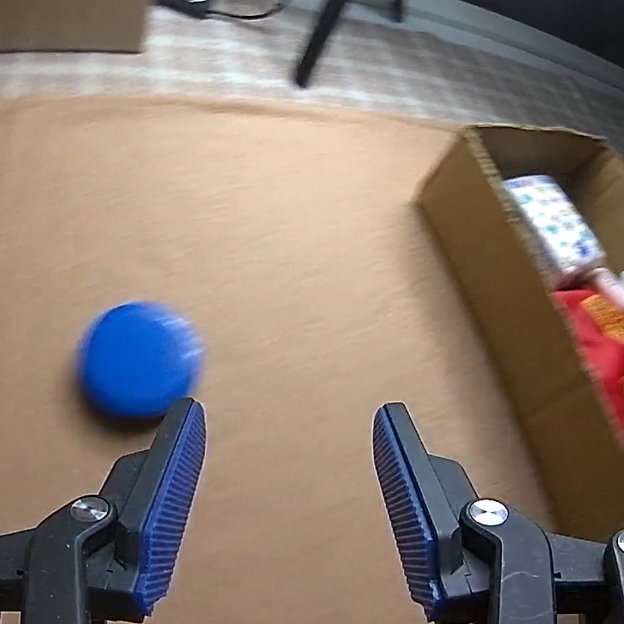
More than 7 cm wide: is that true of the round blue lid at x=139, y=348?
No.

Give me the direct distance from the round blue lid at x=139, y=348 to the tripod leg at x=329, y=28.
25.2 cm.

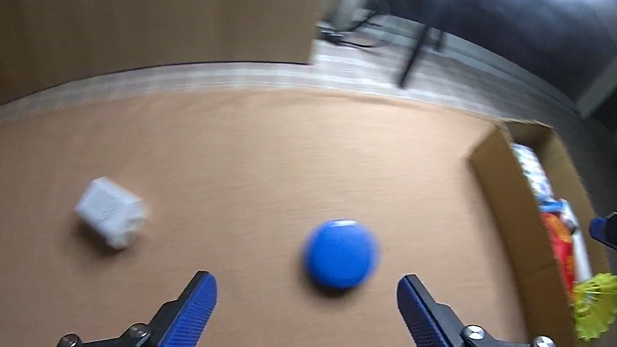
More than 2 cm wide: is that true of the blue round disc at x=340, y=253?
Yes.

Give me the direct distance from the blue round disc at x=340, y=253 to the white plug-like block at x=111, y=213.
15.6 cm.

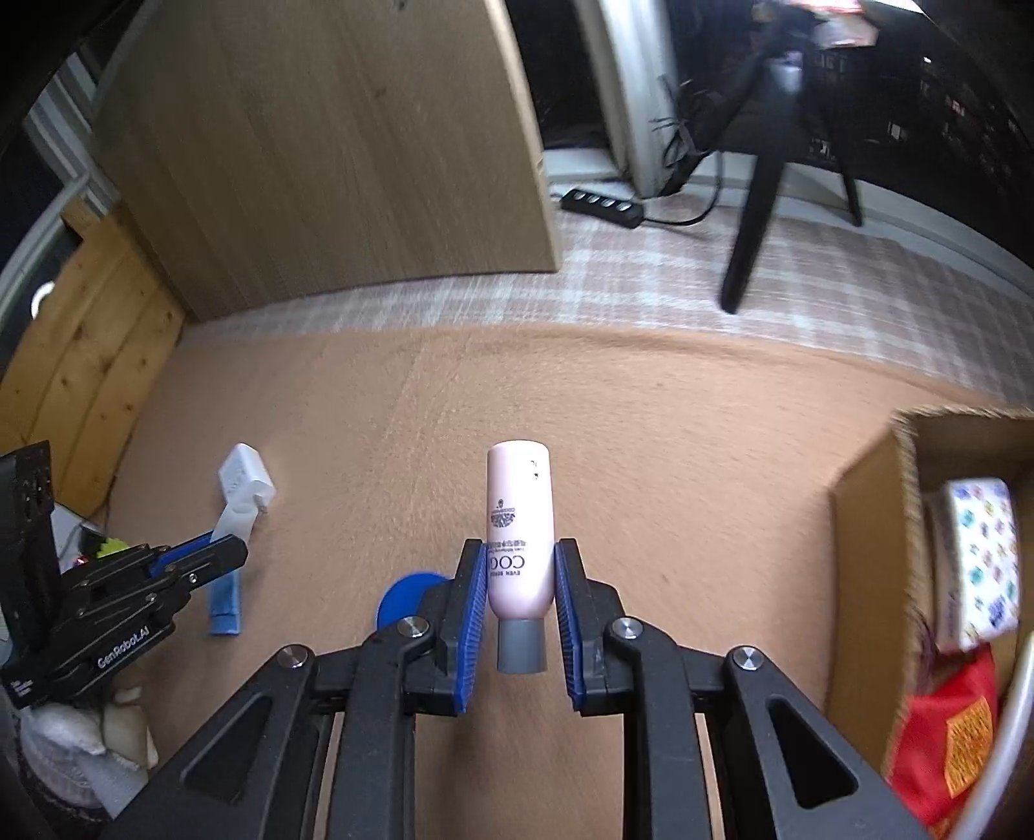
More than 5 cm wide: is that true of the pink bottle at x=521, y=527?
No.

